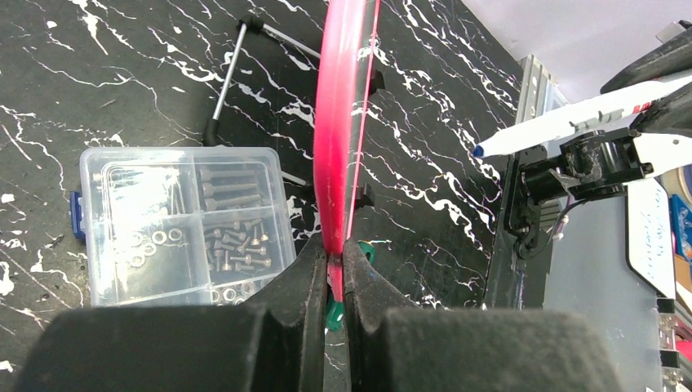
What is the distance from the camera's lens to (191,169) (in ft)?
0.821

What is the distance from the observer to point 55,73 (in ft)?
0.843

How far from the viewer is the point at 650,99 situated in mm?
121

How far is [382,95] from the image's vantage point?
43.5 cm

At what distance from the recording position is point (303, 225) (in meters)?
0.334

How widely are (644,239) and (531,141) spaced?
0.897 metres

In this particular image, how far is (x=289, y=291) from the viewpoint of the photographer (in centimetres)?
8.4

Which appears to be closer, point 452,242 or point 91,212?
point 91,212

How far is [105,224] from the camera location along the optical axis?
21.4cm

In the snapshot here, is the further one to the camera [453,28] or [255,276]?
[453,28]

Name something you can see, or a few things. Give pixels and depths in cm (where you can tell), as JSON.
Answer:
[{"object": "white marker", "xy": [563, 121], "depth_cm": 11.4}, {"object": "clear compartment box", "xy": [183, 220]}, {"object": "whiteboard", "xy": [341, 122]}]

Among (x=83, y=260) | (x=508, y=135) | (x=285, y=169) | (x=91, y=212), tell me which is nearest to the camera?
(x=508, y=135)

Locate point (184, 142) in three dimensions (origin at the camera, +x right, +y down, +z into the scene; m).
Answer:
(-0.130, -0.048, 0.293)

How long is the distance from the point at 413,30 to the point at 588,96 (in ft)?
1.505

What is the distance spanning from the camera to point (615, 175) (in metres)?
0.433

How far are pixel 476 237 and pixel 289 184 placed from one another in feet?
0.886

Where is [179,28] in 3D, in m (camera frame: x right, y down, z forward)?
(-0.145, -0.154, 0.316)

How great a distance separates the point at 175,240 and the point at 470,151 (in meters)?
0.410
